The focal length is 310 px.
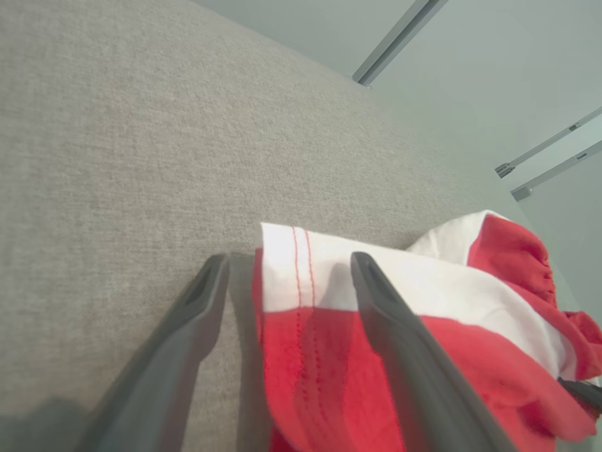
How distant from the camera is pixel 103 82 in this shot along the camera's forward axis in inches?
4.99

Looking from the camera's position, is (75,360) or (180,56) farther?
(180,56)

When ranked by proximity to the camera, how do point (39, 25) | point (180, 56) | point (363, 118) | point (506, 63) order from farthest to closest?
point (506, 63), point (363, 118), point (180, 56), point (39, 25)

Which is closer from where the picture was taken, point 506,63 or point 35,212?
point 35,212

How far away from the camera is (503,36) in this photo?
0.696 m

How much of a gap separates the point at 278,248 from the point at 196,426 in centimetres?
5.9

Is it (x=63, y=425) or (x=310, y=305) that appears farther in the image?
(x=310, y=305)

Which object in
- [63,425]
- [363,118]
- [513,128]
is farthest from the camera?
[513,128]

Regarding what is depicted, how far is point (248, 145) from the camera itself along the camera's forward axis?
0.528 feet

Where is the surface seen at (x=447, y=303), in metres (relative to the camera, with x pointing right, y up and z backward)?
(0.063, -0.033, -0.135)

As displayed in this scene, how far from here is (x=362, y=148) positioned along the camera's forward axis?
9.59 inches

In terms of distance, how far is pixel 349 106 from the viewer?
10.96 inches

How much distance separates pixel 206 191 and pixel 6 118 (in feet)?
0.234

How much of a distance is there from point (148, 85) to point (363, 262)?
0.418ft

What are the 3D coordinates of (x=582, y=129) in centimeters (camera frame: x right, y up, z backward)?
(104.7, 35.7, -112.0)

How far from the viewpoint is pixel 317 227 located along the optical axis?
0.535 ft

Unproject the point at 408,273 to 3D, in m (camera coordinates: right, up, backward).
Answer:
(0.044, -0.020, -0.130)

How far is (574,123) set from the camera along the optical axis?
1139 millimetres

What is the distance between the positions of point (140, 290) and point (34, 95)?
8.3 cm

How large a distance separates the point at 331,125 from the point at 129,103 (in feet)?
0.468

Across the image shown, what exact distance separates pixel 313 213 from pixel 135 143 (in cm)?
9.0

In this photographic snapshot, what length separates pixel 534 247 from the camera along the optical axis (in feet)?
0.679

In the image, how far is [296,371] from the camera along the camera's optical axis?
10.1 centimetres
